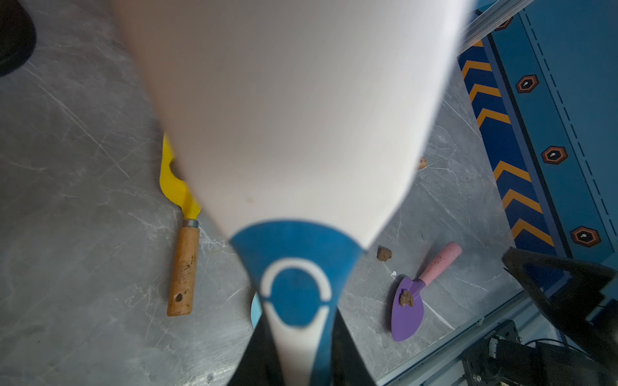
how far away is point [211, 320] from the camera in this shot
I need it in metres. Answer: 0.239 m
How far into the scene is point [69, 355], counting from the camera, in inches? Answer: 7.4 in
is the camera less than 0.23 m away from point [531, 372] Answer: Nope
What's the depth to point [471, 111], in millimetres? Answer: 640 mm
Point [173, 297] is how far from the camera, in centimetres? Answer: 20.5 cm
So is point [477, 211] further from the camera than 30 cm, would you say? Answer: Yep
